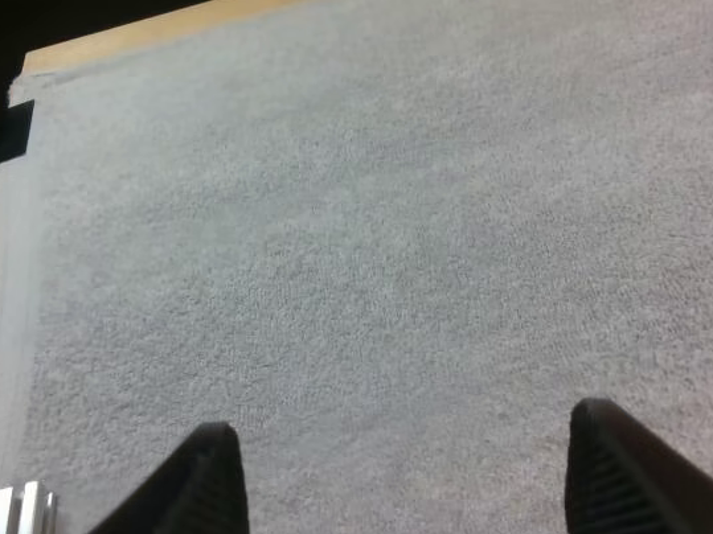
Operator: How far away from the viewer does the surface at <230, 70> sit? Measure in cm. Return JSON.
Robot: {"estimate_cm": 58.7}
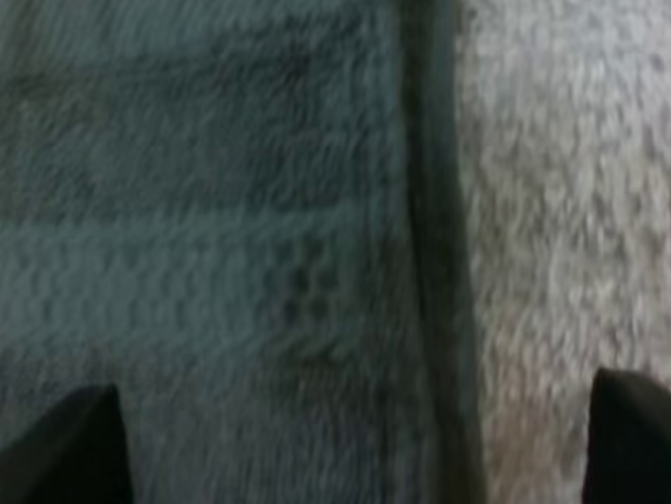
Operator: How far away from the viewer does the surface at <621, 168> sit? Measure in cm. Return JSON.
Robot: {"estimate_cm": 12.0}
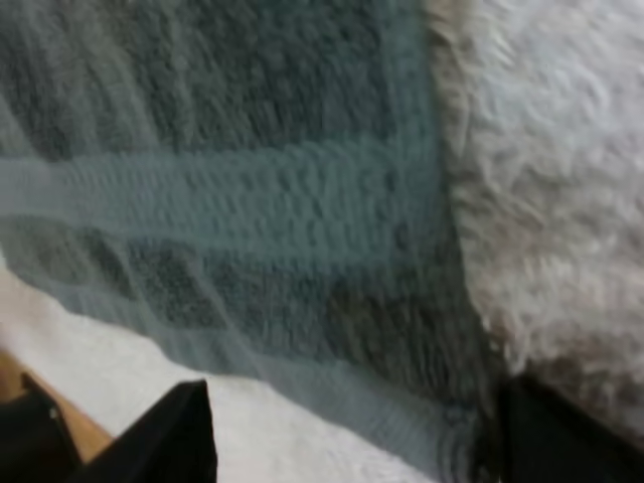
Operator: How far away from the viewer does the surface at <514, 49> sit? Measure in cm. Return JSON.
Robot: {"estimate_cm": 7.9}
